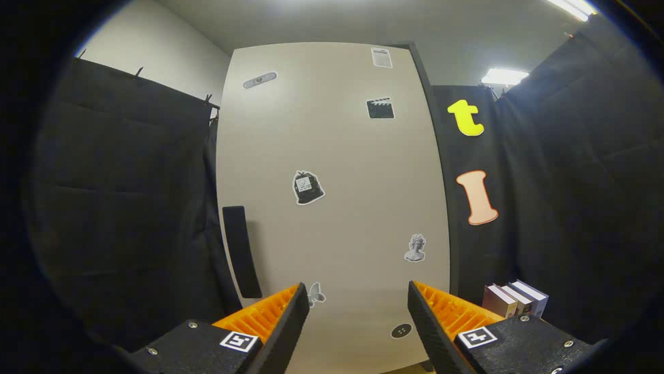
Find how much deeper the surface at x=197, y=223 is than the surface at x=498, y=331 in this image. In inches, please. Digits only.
32.9
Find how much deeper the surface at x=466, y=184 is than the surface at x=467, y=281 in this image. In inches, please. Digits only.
5.9
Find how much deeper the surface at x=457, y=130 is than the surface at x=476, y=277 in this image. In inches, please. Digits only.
10.6
